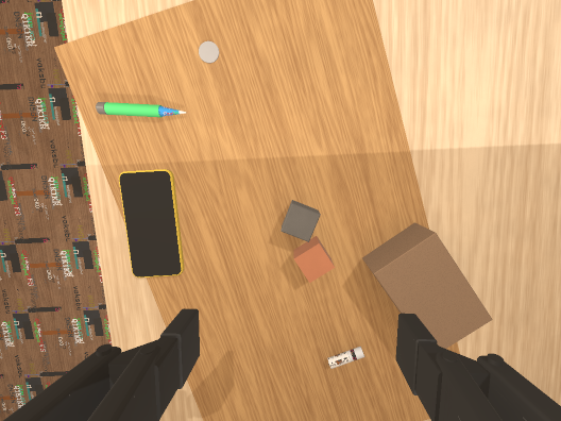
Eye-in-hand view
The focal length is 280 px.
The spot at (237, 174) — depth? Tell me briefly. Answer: About 37.0 cm from the camera.
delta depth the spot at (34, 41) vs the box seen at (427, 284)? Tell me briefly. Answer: by 86.4 cm
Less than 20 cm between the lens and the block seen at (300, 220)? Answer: no
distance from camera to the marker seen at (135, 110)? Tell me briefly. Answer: 34.8 cm from the camera.
